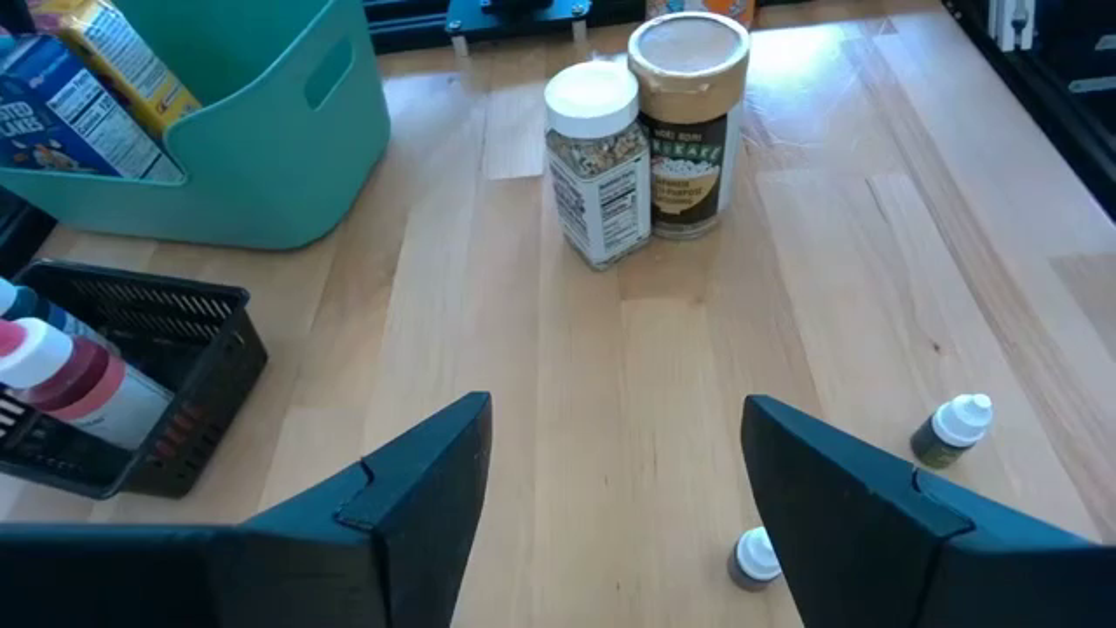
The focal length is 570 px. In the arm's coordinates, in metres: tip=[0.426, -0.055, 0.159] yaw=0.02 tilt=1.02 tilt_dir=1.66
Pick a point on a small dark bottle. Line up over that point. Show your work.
Small dark bottle: pixel (959, 424)
Where the gripper would land: (629, 604)
Gap right in the picture ≈ 0.138 m
Gap up in the picture ≈ 0.055 m
Picture right, in the arm's axes = (cos(yaw), sin(yaw)) = (cos(0.02), sin(0.02)) = (1.000, 0.020)
Picture up, in the arm's axes = (-sin(yaw), cos(yaw)) = (-0.020, 1.000)
Move = gap right × picture right + gap up × picture up = 0.138 × (1.000, 0.020) + 0.055 × (-0.020, 1.000) = (0.137, 0.058) m
Target = tip + move = (0.426, -0.055) + (0.137, 0.058) = (0.563, 0.003) m
Length of the move = √(0.137² + 0.058²) = 0.149 m
Lined up to begin with (within 0.02 m)? 0.149 ≥ 0.02, so no
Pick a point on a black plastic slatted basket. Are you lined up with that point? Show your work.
Black plastic slatted basket: pixel (176, 323)
Where the gripper would land: (629, 604)
Gap right in the picture ≈ -0.256 m
Gap up in the picture ≈ 0.149 m
Picture right, in the arm's axes = (cos(yaw), sin(yaw)) = (cos(0.02), sin(0.02)) = (1.000, 0.020)
Picture up, in the arm's axes = (-sin(yaw), cos(yaw)) = (-0.020, 1.000)
Move = gap right × picture right + gap up × picture up = -0.256 × (1.000, 0.020) + 0.149 × (-0.020, 1.000) = (-0.259, 0.144) m
Target = tip + move = (0.426, -0.055) + (-0.259, 0.144) = (0.167, 0.089) m
Length of the move = √((-0.259)² + 0.144²) = 0.296 m
Lined up (within 0.02 m)? 0.296 ≥ 0.02, so no
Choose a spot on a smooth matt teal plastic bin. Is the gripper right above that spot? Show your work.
Smooth matt teal plastic bin: pixel (276, 149)
Where the gripper would land: (629, 604)
Gap right in the picture ≈ -0.185 m
Gap up in the picture ≈ 0.221 m
Picture right, in the arm's axes = (cos(yaw), sin(yaw)) = (cos(0.02), sin(0.02)) = (1.000, 0.020)
Picture up, in the arm's axes = (-sin(yaw), cos(yaw)) = (-0.020, 1.000)
Move = gap right × picture right + gap up × picture up = -0.185 × (1.000, 0.020) + 0.221 × (-0.020, 1.000) = (-0.189, 0.217) m
Target = tip + move = (0.426, -0.055) + (-0.189, 0.217) = (0.237, 0.162) m
Length of the move = √((-0.189)² + 0.217²) = 0.288 m
Lined up (within 0.02 m)? 0.288 ≥ 0.02, so no
